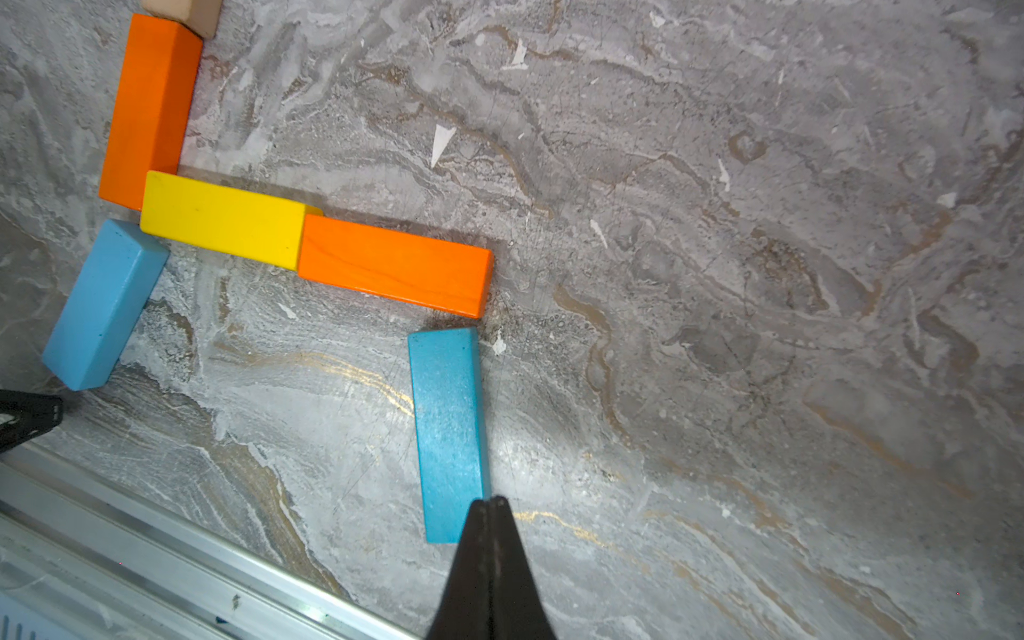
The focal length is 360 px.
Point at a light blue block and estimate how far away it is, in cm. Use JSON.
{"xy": [442, 352], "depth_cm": 15.9}
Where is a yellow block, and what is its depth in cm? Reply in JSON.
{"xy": [222, 218], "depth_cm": 17.4}
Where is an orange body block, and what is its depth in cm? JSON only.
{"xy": [165, 47], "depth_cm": 17.7}
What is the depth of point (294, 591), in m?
0.191
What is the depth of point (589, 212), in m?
0.161
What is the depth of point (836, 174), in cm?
14.5
